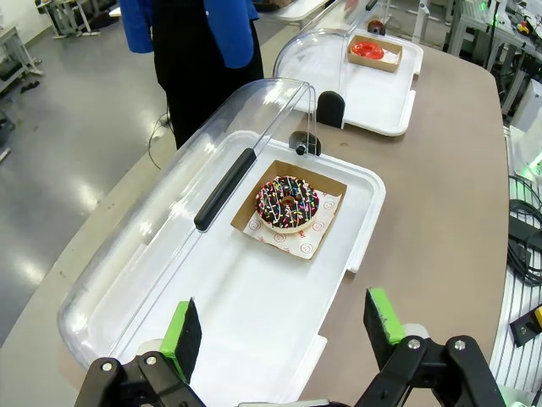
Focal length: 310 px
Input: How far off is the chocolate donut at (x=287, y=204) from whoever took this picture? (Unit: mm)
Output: 445 millimeters
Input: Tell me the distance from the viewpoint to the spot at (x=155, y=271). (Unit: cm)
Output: 24.3 centimeters
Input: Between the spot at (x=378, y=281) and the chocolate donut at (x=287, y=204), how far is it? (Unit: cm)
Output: 17.5 centimeters
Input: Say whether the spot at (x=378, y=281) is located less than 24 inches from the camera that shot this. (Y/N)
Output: Y
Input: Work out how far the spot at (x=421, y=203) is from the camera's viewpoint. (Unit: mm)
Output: 482 millimeters
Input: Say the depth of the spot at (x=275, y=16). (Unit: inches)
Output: 38.7 inches
